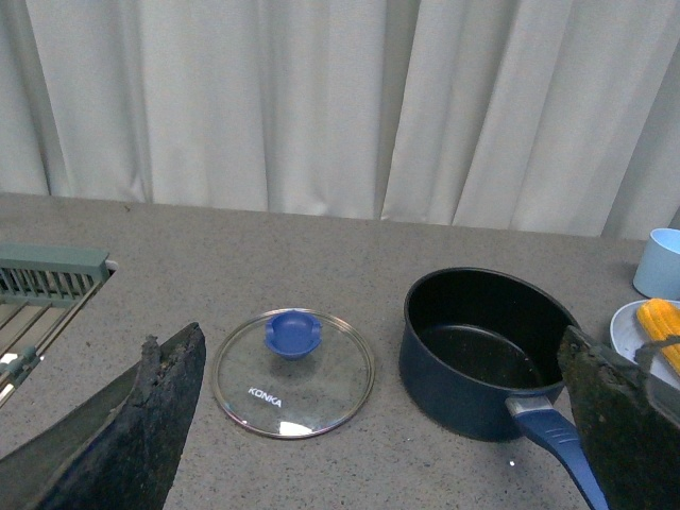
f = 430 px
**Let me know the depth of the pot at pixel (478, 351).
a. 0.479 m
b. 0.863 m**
a.

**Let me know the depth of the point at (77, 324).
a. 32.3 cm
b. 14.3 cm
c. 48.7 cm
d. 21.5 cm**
c.

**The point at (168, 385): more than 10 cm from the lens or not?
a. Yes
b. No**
b.

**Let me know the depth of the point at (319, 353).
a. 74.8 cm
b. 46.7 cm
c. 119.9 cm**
b.

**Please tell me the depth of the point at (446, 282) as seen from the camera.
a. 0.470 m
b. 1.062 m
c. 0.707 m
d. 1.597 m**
a.

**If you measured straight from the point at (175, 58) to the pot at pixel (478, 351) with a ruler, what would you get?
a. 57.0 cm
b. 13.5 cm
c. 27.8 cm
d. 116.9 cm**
a.

